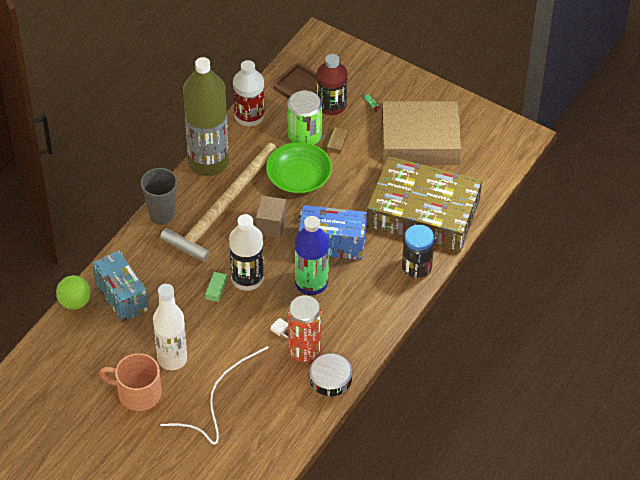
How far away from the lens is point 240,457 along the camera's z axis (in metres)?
3.798

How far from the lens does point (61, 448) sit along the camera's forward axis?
380.8 centimetres

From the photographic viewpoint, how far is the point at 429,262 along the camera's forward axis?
4.032 meters

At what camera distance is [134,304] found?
3968 millimetres

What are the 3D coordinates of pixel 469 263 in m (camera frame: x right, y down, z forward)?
(0.392, 0.062, 5.142)

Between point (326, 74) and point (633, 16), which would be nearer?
point (326, 74)

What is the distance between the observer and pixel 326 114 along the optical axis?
170.72 inches

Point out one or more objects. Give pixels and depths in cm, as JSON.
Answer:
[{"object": "jar", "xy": [418, 251], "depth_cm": 399.1}, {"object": "can", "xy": [305, 117], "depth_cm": 419.5}]

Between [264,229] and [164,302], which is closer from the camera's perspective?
[164,302]

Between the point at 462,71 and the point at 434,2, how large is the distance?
0.920 ft

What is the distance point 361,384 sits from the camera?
12.804 feet

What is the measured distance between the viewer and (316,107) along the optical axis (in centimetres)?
420.3

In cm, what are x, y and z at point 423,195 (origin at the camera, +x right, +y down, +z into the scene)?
(21.7, -9.3, 411.4)

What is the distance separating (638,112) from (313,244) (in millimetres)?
1829

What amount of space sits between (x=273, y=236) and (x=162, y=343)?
404mm

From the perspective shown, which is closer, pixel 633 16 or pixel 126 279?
pixel 126 279

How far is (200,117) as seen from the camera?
13.373ft

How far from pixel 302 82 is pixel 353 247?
506mm
